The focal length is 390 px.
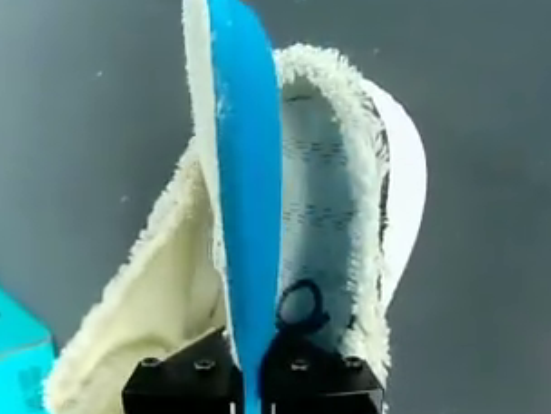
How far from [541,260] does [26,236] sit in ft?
1.097

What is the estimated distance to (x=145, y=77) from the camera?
19.0 cm

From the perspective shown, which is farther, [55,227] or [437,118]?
[55,227]

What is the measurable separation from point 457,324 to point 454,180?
5.8 cm

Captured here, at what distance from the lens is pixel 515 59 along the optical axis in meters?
0.118

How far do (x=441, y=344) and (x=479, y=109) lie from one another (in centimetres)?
9.4

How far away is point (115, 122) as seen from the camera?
0.203 meters

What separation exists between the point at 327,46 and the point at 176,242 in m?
0.100

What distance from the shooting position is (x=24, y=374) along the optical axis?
233 mm

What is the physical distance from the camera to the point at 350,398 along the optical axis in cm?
7.7

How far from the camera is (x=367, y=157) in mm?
103

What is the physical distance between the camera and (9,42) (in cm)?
25.9

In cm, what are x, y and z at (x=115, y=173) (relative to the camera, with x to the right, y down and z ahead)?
(-9.2, -1.9, 20.7)

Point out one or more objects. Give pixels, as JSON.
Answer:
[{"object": "insole", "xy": [243, 162]}]

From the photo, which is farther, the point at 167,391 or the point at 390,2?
the point at 390,2

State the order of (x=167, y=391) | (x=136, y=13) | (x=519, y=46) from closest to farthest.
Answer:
(x=167, y=391), (x=519, y=46), (x=136, y=13)

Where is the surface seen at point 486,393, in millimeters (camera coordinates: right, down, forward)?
(93, 81, 134)

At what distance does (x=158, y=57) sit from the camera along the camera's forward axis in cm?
18.6
